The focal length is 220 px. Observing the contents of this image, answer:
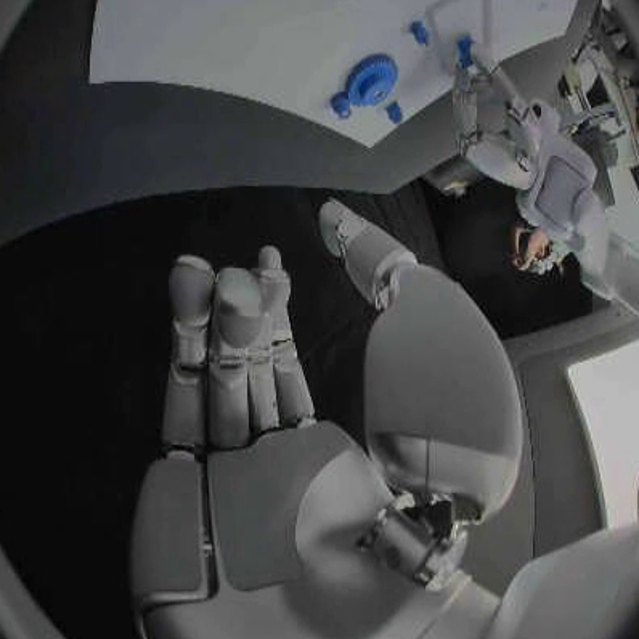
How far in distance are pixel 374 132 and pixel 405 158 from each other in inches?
9.13

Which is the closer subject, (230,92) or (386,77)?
(230,92)

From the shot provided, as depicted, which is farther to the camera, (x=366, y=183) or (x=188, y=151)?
(x=366, y=183)

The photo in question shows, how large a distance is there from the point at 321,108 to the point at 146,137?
0.615 ft

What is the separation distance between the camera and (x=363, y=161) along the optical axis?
405 millimetres

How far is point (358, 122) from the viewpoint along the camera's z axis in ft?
0.839

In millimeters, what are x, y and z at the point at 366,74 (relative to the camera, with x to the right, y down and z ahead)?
(48, -192, 156)

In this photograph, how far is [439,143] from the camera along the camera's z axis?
43.9 cm

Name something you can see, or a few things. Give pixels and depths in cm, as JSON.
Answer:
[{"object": "gear", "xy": [368, 81], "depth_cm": 16.2}]

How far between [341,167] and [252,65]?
30.8cm

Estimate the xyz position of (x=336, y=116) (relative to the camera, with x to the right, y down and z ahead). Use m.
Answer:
(0.022, -0.205, 0.225)

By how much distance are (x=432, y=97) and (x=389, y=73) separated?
0.476ft

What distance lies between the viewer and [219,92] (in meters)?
0.128

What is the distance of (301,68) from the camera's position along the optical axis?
13.8cm

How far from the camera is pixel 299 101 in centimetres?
17.9

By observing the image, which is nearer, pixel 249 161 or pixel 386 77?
pixel 386 77

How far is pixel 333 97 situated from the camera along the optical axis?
18.8cm

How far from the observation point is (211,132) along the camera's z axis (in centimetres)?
16.7
